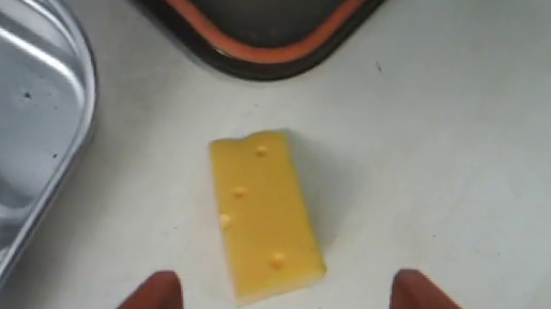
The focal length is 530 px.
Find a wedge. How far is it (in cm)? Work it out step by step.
Pixel: (264, 215)
Edges: (220, 225), (305, 200)
Apparent size = √((305 - 220)² + (225 - 200)²) = 89 px
Physical size ≈ 3.2 cm
Depth = focal length × physical size / apparent size = 530 × 3.2 / 89 = 19.1 cm
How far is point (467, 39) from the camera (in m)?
0.241
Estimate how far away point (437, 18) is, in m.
0.238
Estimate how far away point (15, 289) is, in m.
0.210
